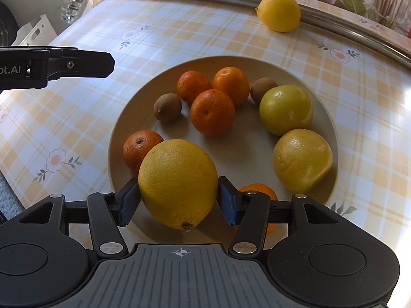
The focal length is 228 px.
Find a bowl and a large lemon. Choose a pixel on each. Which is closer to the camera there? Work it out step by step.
Bowl: pixel (253, 159), depth ≈ 18.9 cm
Large lemon: pixel (178, 183), depth ≈ 11.5 cm
Depths: 11.5 < 18.9
Closer: large lemon
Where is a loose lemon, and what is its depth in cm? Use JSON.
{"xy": [279, 12], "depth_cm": 25.6}
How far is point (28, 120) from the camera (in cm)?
28.7
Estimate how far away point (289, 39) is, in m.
0.276
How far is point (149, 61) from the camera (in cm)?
29.7
